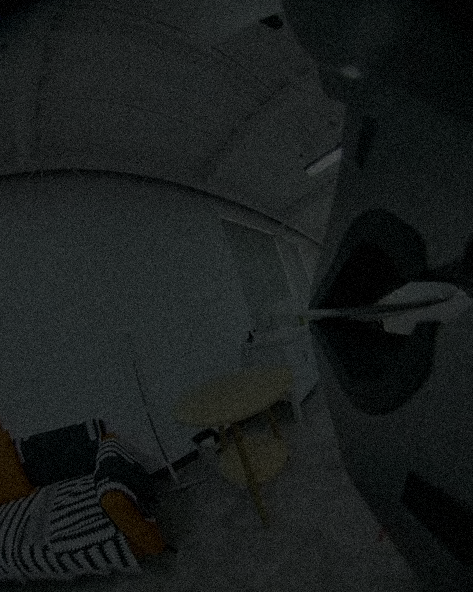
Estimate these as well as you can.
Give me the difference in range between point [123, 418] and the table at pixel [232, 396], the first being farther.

Roughly 0.5 feet.

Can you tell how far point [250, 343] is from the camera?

Roughly 4.8 feet.

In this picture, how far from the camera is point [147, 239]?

Roughly 4.1 feet.

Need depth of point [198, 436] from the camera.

Roughly 3.1 feet.

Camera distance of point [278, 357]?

Roughly 4.1 feet.

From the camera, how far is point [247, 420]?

Roughly 4.3 feet.

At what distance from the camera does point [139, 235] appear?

Roughly 4.0 feet.

